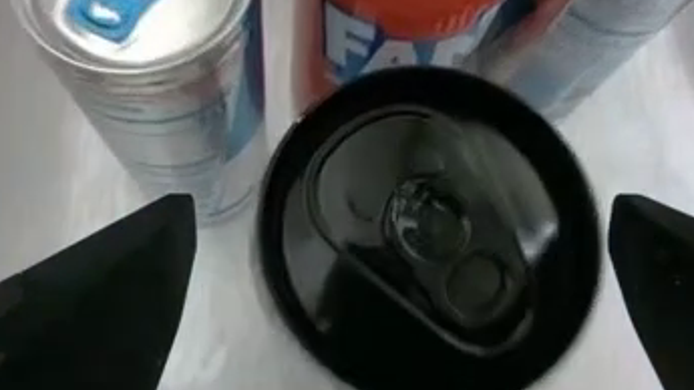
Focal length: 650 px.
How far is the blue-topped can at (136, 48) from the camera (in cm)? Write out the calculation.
Real size ≈ 4.7 cm
Opposite edges: (39, 48), (258, 48)
Apparent size = 258 − 39 = 219 px
Distance = focal length × real size / apparent size = 650 × 4.7 / 219 = 13.9 cm
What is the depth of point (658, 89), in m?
0.299
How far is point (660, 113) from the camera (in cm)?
29.4
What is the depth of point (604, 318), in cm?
25.2
